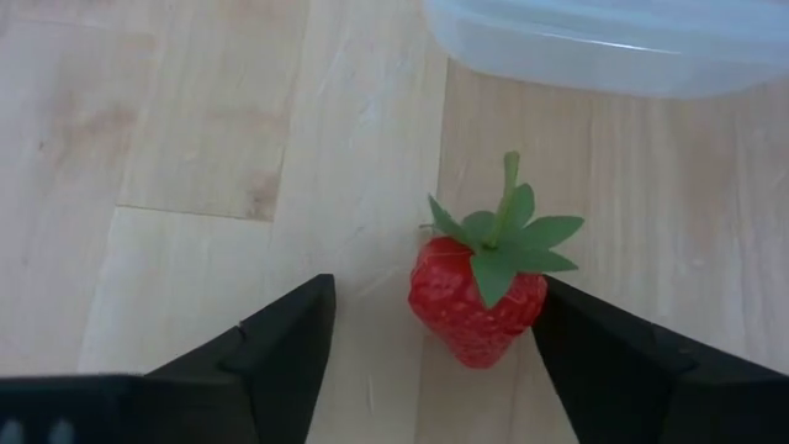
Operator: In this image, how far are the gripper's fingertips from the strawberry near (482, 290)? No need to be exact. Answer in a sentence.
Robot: The strawberry near (482, 290) sits 3cm from the gripper's fingertips.
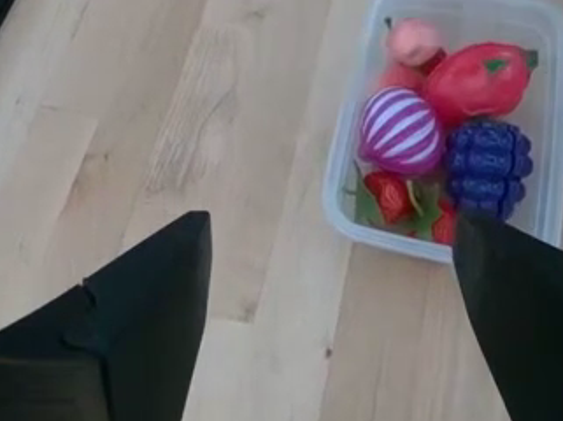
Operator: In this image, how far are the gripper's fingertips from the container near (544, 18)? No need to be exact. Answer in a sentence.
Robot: The container near (544, 18) sits 29cm from the gripper's fingertips.
